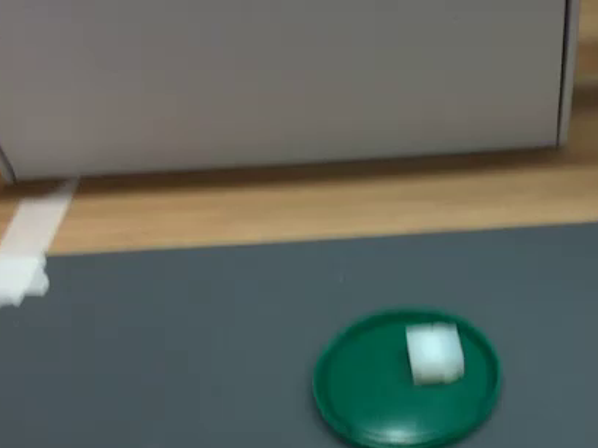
Please state which is smaller in reality, the green lid located at (404, 383) or the white terminal located at (435, 356). -> the white terminal
What is the camera-frame offset (left/right, up/down, forward/back) of the green lid located at (404, 383) relative to the white terminal located at (435, 356)? -> 14 mm left, 12 mm down, 8 mm back
